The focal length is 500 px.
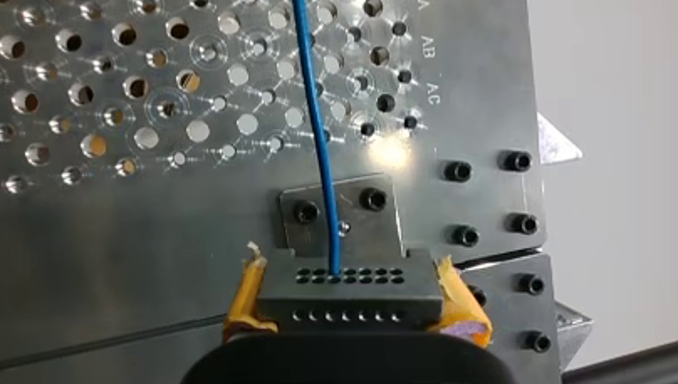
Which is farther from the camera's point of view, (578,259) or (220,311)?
(578,259)

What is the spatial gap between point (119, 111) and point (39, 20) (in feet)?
0.138

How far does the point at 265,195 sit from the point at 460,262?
0.317ft

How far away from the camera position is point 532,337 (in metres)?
0.245

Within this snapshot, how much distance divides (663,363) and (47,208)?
1.142 feet

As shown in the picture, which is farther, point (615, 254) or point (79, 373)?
point (615, 254)

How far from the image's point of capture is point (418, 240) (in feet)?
0.755

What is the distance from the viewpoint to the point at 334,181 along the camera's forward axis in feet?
0.709

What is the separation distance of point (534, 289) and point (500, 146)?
0.071m

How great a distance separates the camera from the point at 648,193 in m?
0.303

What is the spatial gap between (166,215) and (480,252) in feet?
0.464

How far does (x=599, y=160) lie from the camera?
0.959ft

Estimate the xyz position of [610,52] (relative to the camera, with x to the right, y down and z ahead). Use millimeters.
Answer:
(151, -78, 285)

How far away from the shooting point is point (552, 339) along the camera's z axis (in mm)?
249

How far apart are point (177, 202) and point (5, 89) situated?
0.241 feet

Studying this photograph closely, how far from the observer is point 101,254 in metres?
0.202

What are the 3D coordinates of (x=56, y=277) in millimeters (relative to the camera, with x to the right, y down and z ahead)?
(-112, 34, 200)

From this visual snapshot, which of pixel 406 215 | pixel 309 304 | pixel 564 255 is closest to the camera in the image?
pixel 309 304

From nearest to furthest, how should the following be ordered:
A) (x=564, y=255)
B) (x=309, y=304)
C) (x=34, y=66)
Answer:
1. (x=309, y=304)
2. (x=34, y=66)
3. (x=564, y=255)

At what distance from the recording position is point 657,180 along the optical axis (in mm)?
303

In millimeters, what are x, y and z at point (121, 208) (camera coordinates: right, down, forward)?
(-87, 7, 202)

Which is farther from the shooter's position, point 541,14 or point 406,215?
point 541,14

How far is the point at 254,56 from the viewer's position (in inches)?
8.16
